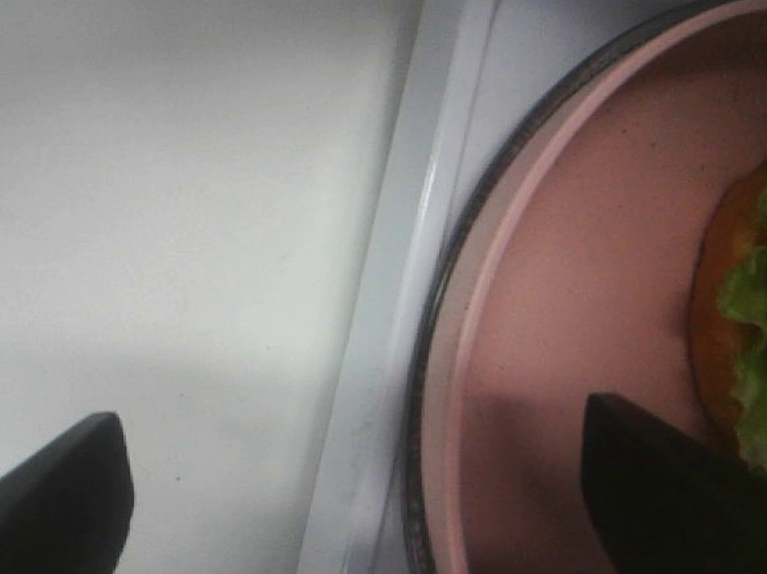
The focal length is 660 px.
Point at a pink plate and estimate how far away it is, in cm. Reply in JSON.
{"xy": [563, 297], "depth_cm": 16.9}
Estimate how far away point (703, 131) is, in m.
0.17
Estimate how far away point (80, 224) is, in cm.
18.0
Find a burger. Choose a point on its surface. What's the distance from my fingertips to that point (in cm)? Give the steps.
Where the fingertips would meet: at (348, 449), depth ≈ 12.0 cm
Burger: at (731, 294), depth ≈ 14.9 cm
Ahead = object depth − fingertip depth = 14.9 − 12.0 = 2.9 cm
Right of the fingertips ≈ 8.5 cm
Down from the fingertips ≈ -2.7 cm
Distance = √(ahead² + right² + down²) = √(2.9² + 8.5² + (-2.7)²) = 9.4 cm
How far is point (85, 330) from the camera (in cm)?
18.3
